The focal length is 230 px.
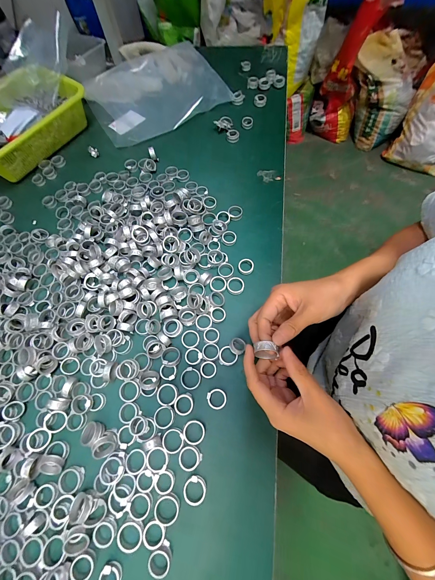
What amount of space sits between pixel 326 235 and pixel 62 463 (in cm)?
139.8

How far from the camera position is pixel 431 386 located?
0.163 meters

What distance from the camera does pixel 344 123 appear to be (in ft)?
4.836

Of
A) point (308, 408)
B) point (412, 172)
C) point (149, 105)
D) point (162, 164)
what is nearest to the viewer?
point (308, 408)

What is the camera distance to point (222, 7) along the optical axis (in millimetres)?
1192

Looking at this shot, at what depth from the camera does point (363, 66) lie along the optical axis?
4.064ft

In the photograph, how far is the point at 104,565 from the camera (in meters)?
0.255

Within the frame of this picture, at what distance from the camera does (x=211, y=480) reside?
283 mm

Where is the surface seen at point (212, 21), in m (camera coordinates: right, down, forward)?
(-0.029, -1.423, 1.243)

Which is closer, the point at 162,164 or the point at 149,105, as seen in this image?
the point at 162,164

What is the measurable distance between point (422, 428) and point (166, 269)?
0.346 meters

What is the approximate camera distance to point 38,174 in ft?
1.595

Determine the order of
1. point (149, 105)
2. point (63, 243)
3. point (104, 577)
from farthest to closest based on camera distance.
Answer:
1. point (149, 105)
2. point (63, 243)
3. point (104, 577)

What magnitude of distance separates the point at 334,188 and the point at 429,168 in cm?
54.9

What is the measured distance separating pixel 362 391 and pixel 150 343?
0.840ft

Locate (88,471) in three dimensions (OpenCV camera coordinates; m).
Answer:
(-0.162, 0.228, 0.294)

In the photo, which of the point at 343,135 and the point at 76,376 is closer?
the point at 76,376

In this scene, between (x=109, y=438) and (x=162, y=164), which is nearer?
(x=109, y=438)

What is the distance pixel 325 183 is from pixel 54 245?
1.522 m

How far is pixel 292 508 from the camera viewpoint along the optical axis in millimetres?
940

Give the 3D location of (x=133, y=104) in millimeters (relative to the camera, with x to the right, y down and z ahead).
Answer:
(-204, -452, 572)

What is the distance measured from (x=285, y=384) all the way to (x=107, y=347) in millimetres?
244

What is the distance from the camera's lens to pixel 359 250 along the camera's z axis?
4.221 feet
